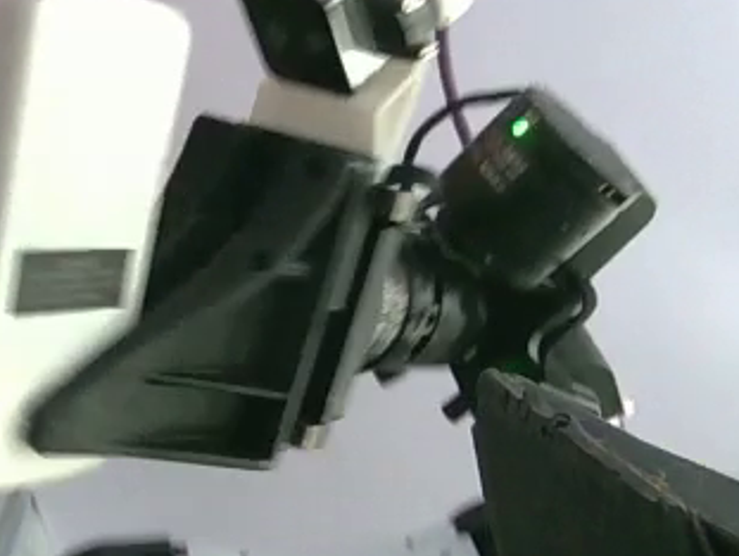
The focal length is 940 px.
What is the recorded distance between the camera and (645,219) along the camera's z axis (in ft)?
1.21

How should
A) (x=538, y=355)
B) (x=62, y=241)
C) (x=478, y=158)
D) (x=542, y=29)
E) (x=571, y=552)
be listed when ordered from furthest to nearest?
(x=542, y=29), (x=538, y=355), (x=478, y=158), (x=62, y=241), (x=571, y=552)

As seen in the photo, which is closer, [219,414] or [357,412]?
[219,414]

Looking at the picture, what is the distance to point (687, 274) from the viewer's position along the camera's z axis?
0.89 meters

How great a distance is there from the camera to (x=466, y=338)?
0.38 metres

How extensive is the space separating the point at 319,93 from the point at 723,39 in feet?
2.09

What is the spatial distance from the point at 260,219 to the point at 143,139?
0.05 m

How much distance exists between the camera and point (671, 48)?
2.751ft

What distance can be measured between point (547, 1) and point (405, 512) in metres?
0.47

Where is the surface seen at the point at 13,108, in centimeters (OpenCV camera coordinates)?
(-8.1, -3.9, 20.4)

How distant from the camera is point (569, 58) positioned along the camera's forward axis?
2.703ft

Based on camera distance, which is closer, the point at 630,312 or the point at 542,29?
the point at 542,29

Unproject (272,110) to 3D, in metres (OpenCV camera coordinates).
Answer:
(-0.034, -0.058, 0.320)

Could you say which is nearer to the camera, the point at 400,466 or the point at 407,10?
the point at 407,10

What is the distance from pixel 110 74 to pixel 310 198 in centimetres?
7.5

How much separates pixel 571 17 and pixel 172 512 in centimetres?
55.9

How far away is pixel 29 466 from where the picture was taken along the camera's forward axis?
24.2cm

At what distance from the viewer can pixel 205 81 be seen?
2.521ft

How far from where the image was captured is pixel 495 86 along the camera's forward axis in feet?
2.68

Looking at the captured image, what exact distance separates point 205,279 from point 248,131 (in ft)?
0.20

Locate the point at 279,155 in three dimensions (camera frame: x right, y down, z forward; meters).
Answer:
(-0.029, -0.039, 0.298)

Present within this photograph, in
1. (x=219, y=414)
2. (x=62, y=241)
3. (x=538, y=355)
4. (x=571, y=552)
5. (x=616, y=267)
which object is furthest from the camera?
(x=616, y=267)

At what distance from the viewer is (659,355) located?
898 millimetres
